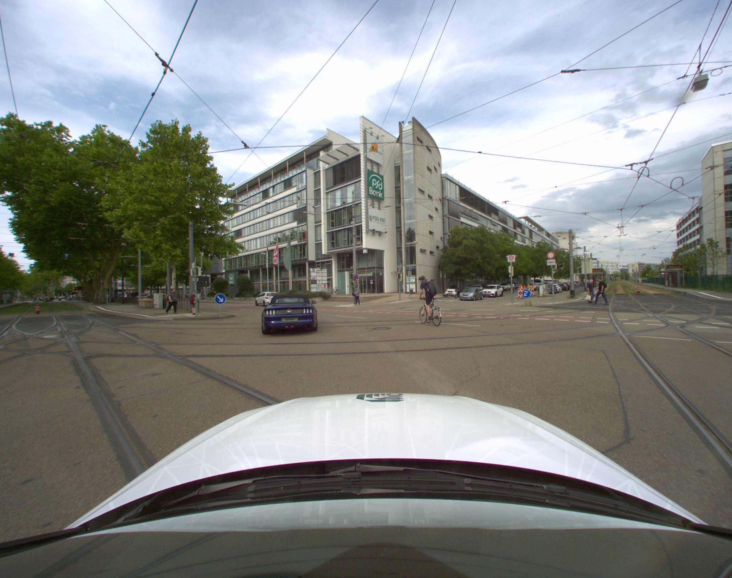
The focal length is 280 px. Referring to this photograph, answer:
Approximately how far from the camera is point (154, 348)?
824 centimetres

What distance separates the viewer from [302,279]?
52479 mm

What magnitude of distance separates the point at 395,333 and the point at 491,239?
39.7m

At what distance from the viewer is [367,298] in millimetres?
33588

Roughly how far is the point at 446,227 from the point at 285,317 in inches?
1832

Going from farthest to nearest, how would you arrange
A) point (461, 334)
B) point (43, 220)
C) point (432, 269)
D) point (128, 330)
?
1. point (432, 269)
2. point (43, 220)
3. point (128, 330)
4. point (461, 334)

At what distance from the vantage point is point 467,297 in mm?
30747

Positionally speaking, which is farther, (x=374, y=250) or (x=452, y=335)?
(x=374, y=250)

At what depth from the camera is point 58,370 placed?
6122mm

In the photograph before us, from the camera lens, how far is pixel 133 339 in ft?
32.6

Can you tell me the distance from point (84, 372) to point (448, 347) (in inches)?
293

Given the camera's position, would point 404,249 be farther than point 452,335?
Yes

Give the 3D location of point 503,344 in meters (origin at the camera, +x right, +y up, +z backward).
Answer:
(3.43, -1.36, -7.00)

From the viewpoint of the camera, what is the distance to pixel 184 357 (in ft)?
22.3

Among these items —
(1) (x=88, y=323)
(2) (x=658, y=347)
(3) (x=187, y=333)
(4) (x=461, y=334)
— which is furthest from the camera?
(1) (x=88, y=323)

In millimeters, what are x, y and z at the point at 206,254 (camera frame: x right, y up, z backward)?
(-14278, 3079, -26064)

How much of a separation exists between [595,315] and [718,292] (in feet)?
82.7

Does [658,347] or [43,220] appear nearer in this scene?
[658,347]

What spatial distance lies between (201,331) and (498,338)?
1082cm

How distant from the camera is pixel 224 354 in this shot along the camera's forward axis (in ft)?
23.1

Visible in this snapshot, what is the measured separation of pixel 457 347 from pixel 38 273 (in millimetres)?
112131

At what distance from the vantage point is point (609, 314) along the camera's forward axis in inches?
498

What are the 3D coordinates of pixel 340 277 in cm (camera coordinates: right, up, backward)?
(-410, 192, -4703)
